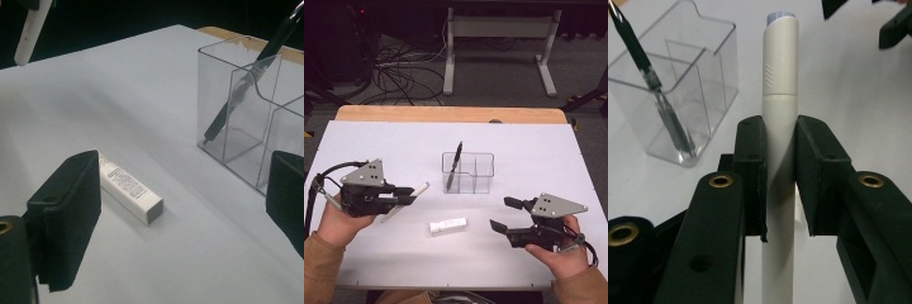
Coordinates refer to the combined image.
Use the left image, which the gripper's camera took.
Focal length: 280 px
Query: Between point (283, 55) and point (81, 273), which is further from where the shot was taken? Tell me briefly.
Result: Point (283, 55) is the more distant one.
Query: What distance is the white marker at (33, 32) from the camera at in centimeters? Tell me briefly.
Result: Maybe 22.4cm.
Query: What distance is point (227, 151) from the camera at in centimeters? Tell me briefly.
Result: About 25.1cm from the camera.
